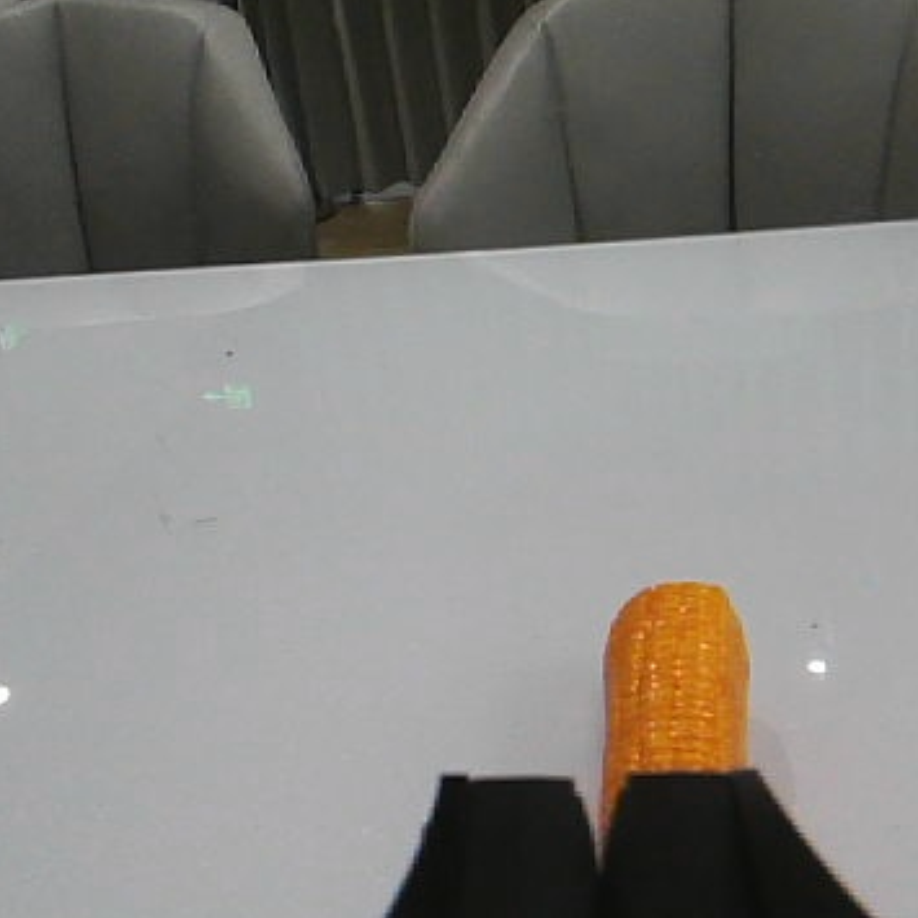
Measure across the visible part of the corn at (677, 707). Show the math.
Physical size ≈ 3.9 cm
Edges: (605, 706), (745, 708)
Apparent size = √((745 − 605)² + (708 − 706)²) = 140 px
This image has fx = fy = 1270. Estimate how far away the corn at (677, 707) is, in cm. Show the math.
Distance = focal length × physical size / apparent size = 1270 × 3.9 / 140 = 35.4 cm
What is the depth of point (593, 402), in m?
0.645
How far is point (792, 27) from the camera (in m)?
0.983
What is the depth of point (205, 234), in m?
1.156
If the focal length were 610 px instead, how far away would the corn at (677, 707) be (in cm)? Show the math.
Distance = focal length × physical size / apparent size = 610 × 3.9 / 140 = 17.0 cm
